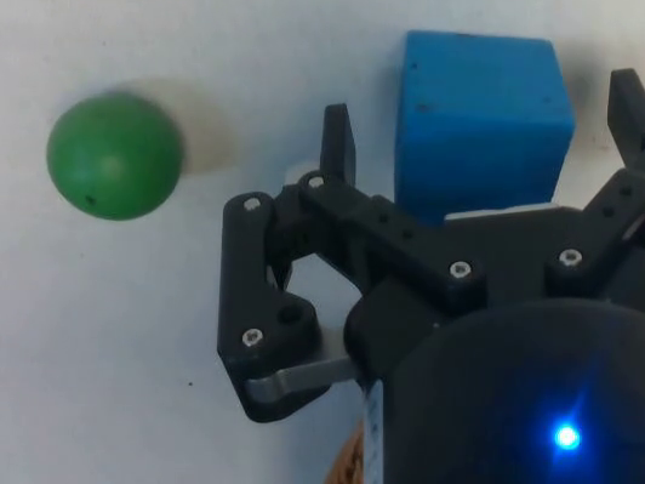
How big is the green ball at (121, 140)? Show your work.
Real size ≈ 4.5 cm
Endpoints: (86, 213), (143, 98)
Size in pixels = √((143 − 86)² + (213 − 98)²) = 128 px
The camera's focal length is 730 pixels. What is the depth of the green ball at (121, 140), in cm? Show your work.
Depth = focal length × real size / size in pixels = 730 × 4.5 / 128 = 25.7 cm
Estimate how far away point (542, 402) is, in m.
0.104
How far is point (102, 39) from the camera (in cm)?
25.6
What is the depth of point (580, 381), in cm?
10.6
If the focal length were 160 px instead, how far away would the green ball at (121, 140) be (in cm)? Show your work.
Depth = focal length × real size / size in pixels = 160 × 4.5 / 128 = 5.6 cm
